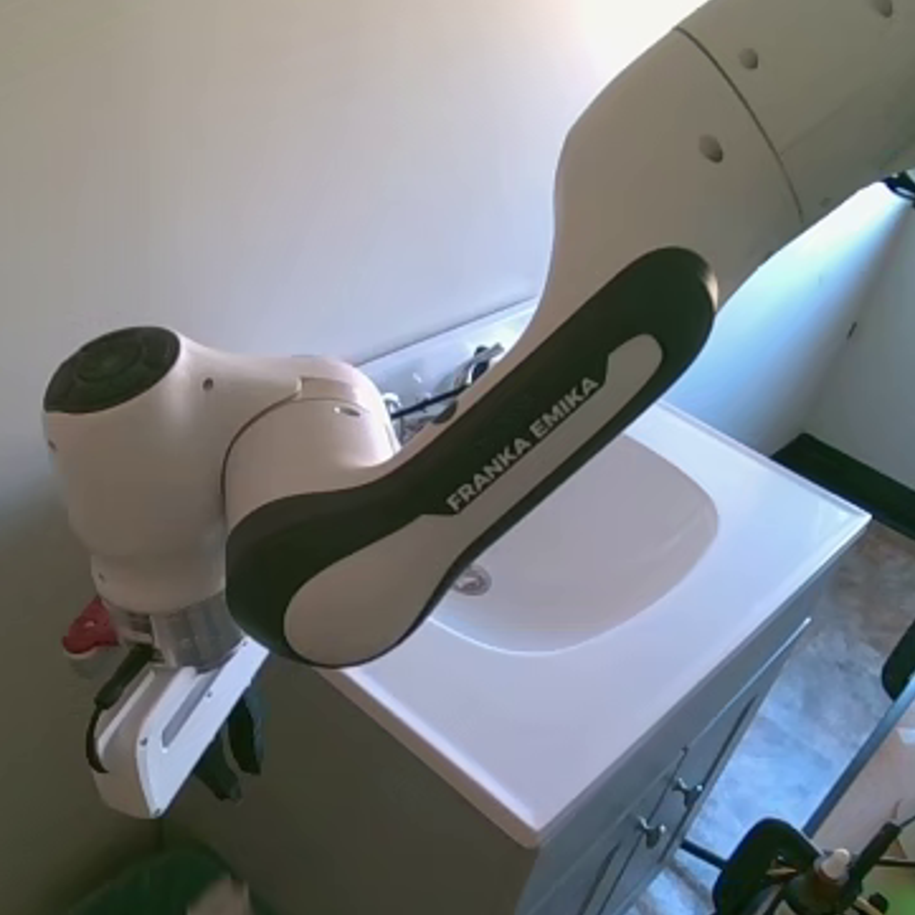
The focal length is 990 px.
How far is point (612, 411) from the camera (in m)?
0.434
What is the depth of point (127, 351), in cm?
48.3
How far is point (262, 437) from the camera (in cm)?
49.1
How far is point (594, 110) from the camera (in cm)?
44.8
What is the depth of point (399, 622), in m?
0.459
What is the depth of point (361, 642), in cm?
45.7
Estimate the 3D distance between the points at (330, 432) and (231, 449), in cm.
5.9
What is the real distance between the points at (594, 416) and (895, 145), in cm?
17.2
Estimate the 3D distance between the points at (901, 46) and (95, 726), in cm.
48.4
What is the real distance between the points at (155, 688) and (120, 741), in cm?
3.6
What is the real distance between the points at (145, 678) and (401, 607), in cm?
18.8
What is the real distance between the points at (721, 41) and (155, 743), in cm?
44.3
